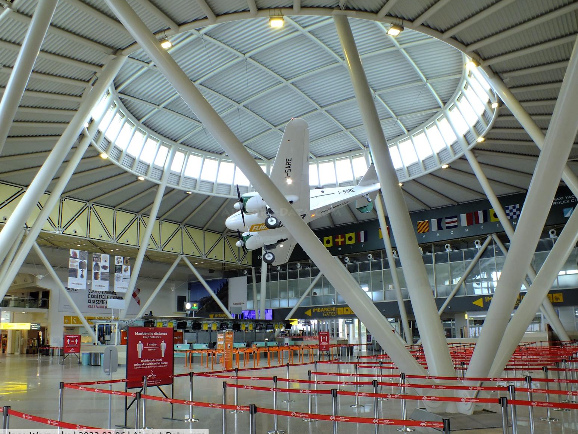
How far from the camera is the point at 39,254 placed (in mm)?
33041

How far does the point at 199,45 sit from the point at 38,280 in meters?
29.9

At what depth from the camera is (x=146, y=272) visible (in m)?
50.7

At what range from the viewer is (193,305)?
42.8 m

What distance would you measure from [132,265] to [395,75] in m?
31.6

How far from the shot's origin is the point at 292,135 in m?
18.6

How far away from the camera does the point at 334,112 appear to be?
3190 cm

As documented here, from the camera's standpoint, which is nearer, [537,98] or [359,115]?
[537,98]

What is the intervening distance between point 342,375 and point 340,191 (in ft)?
31.6

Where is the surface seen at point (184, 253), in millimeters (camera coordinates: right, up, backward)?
(-9926, -3425, -44745)

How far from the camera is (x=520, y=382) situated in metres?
15.5

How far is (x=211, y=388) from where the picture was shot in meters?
15.8

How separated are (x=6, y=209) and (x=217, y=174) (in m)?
15.1

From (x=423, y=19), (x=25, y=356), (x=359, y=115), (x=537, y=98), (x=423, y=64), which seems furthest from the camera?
(x=25, y=356)

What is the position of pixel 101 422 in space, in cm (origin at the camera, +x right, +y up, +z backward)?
(-382, -419, -956)

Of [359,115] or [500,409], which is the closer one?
[500,409]

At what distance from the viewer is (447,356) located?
35.1 ft

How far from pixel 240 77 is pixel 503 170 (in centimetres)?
1926

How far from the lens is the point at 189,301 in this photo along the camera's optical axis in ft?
182

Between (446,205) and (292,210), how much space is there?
107ft

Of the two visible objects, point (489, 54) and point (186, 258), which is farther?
point (186, 258)

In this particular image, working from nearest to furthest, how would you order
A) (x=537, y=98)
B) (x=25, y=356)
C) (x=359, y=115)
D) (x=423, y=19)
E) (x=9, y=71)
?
(x=423, y=19) < (x=9, y=71) < (x=537, y=98) < (x=359, y=115) < (x=25, y=356)

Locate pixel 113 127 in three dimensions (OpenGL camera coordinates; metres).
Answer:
(-11.39, 5.77, -30.27)
